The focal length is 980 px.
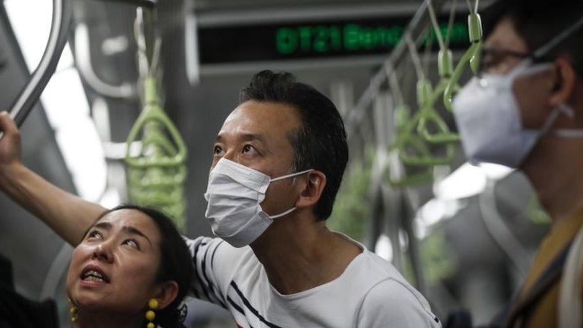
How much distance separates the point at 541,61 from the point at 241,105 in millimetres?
1183

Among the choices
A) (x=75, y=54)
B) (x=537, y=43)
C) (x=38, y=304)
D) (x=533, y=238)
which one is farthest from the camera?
(x=533, y=238)

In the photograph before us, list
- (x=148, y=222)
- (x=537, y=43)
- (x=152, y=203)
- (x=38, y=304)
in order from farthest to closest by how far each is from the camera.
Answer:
(x=152, y=203), (x=148, y=222), (x=38, y=304), (x=537, y=43)

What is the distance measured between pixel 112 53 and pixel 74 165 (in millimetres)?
2213

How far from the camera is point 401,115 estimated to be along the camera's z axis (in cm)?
488

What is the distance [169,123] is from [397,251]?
1.67 meters

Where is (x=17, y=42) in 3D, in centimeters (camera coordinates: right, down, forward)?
(-161, -71, 572)

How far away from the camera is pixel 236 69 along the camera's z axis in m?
5.15

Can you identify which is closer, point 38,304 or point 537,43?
point 537,43

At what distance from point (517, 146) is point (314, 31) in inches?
140

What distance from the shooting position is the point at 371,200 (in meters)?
5.60

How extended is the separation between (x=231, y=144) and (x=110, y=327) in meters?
0.72

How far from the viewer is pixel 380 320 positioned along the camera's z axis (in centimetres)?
238

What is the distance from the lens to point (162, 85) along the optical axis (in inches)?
257

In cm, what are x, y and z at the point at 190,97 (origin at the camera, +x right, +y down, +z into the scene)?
(-84, -56, 814)

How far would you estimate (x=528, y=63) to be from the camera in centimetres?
172

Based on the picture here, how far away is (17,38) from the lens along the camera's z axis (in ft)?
18.6

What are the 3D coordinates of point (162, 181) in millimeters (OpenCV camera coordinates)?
(-662, 87, 5001)

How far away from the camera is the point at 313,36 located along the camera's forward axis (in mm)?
5190

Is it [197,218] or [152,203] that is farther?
[197,218]

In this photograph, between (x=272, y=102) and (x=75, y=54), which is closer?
(x=272, y=102)

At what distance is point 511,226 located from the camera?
439 inches

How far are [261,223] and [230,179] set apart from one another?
15cm
